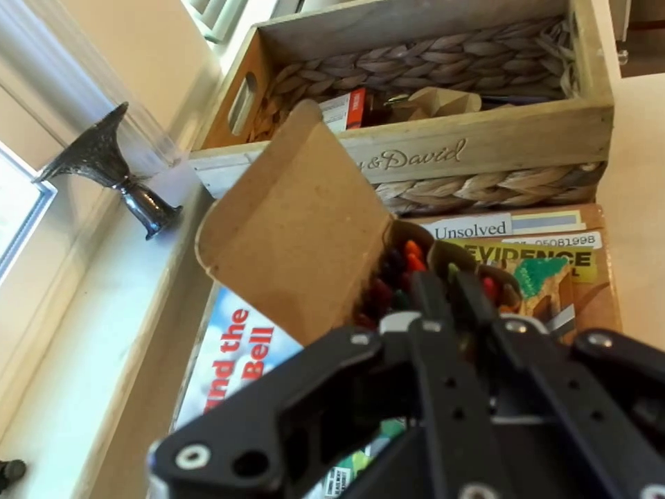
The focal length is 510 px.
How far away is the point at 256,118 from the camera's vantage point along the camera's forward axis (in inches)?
19.18

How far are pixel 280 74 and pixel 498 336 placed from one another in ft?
1.507

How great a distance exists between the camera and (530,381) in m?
0.099

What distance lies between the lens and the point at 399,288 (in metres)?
0.220

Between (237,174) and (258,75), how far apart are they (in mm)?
146

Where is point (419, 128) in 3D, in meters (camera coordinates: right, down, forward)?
(0.057, -0.079, 0.331)

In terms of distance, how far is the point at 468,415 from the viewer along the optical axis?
8.7 centimetres

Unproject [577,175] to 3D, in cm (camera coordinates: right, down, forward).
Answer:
(16.4, -4.9, 33.4)

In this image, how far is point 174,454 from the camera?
85 millimetres

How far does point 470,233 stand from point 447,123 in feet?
0.274

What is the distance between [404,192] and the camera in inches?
14.82

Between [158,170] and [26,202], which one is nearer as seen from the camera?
[26,202]

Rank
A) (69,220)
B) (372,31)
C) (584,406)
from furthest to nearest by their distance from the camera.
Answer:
(372,31) → (69,220) → (584,406)

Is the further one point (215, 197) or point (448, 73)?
point (448, 73)

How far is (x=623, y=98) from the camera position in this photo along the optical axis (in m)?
0.451

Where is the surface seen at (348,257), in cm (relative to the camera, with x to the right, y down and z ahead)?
(0.6, 0.3, 20.4)

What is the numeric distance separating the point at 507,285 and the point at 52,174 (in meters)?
0.326

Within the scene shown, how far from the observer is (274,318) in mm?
183

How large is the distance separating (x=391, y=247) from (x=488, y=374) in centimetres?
10.4

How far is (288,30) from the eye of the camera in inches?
19.38

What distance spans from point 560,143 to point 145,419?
0.355 m

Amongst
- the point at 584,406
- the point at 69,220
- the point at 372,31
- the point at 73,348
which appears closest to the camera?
the point at 584,406

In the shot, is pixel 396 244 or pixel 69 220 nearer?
pixel 396 244
